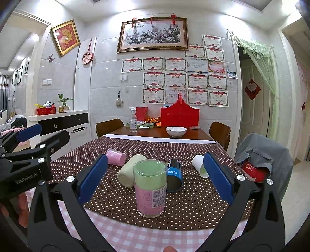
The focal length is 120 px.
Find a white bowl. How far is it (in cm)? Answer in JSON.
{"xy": [176, 131], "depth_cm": 87.3}
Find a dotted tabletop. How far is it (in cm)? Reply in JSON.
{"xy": [193, 209], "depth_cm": 22.8}
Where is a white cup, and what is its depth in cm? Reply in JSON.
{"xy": [199, 165], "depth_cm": 37.6}
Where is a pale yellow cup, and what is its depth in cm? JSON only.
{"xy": [129, 173], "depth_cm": 30.7}
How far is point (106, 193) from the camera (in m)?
0.279
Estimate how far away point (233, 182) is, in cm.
6.6
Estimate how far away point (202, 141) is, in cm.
76.3
